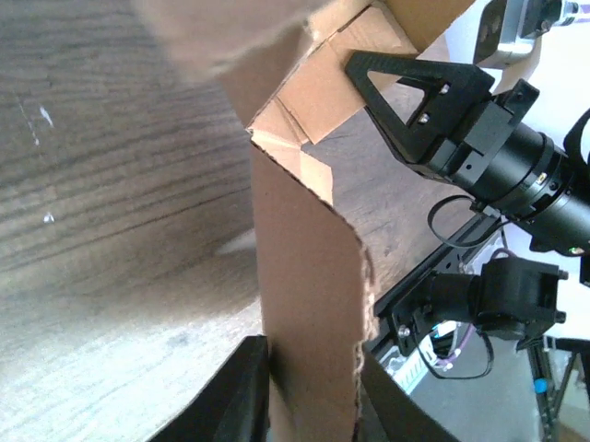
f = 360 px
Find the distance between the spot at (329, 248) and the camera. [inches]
Approximately 2.6 in.

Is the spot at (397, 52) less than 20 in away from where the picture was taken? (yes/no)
yes

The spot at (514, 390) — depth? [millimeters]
It's about 698 mm away.

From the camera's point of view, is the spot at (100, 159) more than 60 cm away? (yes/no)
no

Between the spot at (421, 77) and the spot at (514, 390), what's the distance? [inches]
28.2 in

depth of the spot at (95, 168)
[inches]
The camera is 9.4 in from the spot at (95, 168).

